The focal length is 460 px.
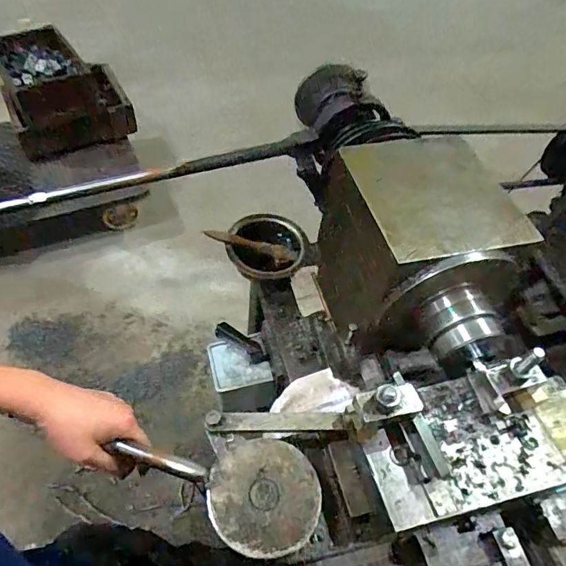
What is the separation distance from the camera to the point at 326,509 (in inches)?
17.04

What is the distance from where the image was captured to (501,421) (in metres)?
0.44

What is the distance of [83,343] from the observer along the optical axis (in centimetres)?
146.7

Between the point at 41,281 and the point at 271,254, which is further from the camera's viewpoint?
the point at 41,281

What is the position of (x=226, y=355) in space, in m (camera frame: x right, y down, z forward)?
(-0.092, 0.117, 0.740)

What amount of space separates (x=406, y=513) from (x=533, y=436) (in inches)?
5.75

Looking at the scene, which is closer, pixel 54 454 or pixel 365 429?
pixel 365 429

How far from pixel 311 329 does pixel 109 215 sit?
1.13 m

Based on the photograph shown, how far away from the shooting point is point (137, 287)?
5.168ft

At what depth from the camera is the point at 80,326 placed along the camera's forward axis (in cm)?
149.5

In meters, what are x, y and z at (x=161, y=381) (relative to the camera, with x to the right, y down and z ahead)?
(-0.372, 0.301, 1.385)

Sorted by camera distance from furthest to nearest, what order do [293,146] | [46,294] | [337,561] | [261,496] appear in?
[46,294]
[293,146]
[337,561]
[261,496]

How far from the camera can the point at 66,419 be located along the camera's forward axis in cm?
40.6

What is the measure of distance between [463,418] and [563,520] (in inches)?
5.54

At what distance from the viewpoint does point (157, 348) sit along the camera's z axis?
4.786 feet

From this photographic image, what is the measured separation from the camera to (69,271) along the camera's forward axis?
1.58 meters

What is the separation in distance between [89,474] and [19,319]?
59.9 cm

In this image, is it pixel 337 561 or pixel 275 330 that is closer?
pixel 337 561

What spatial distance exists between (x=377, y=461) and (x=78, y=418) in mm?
272

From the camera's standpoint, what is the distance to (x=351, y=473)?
43.7 centimetres

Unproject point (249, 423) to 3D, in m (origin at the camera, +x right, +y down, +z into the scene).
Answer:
(-0.033, 0.135, 0.438)

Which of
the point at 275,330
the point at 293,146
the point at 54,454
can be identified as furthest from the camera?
the point at 54,454

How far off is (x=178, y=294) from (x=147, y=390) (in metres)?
0.35
